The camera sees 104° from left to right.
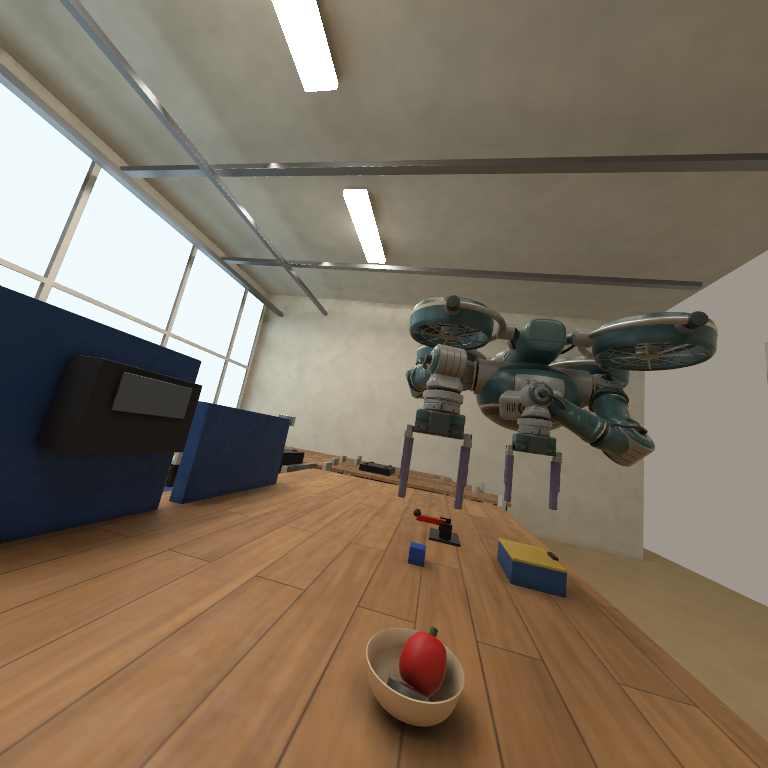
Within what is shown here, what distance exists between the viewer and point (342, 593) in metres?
0.71

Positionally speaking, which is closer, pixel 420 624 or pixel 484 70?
pixel 420 624

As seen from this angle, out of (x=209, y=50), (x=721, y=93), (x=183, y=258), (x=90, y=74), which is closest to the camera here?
(x=721, y=93)

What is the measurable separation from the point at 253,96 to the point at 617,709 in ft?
14.37

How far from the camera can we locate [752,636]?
2758 mm

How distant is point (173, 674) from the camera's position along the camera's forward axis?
41.9 centimetres

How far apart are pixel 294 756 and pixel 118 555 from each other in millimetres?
640

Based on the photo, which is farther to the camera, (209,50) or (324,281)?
(324,281)

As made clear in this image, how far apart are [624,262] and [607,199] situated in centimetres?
131.5

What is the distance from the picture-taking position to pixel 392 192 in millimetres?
3655

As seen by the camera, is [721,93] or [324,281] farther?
[324,281]

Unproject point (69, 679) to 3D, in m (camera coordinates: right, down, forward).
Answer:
(-0.412, 0.387, 0.386)

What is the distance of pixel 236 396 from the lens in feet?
21.21

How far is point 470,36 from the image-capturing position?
2.17 m

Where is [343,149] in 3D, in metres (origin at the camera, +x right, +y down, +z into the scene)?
(-0.441, -2.552, 3.211)

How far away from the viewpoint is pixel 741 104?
228.6 cm

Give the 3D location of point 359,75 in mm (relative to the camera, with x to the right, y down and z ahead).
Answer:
(-210, -2642, 2527)

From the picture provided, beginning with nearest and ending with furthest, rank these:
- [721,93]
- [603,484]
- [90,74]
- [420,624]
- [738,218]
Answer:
[420,624] < [721,93] < [90,74] < [738,218] < [603,484]

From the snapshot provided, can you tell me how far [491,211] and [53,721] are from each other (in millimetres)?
4533

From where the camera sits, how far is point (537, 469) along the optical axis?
540.2cm

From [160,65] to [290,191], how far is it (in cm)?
150.2

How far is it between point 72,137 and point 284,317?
4207 mm

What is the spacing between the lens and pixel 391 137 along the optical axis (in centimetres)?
299.6
